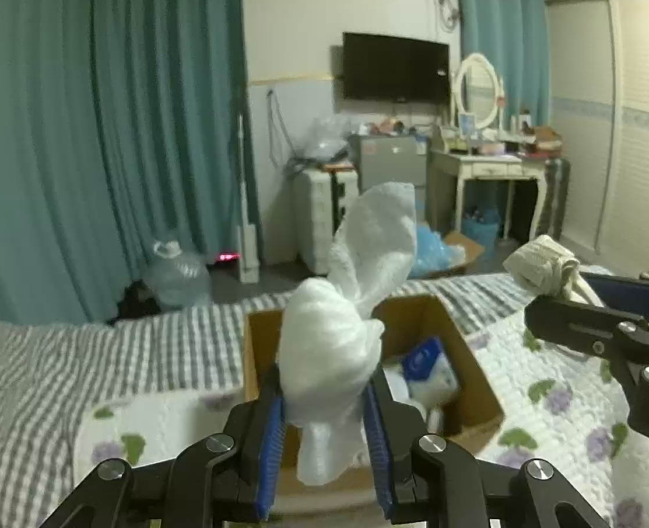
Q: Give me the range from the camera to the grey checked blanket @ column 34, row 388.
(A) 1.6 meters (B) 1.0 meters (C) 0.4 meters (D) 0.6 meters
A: C
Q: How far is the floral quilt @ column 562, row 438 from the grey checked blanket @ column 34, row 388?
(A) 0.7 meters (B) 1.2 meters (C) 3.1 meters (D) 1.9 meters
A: A
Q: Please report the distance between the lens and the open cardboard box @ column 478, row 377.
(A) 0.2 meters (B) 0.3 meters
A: B
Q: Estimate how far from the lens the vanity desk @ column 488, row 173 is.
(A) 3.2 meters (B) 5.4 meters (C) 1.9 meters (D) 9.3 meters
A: C
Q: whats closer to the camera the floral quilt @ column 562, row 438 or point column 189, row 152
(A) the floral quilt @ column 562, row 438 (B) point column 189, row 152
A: A
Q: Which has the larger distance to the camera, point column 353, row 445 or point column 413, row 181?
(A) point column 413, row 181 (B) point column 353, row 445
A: A
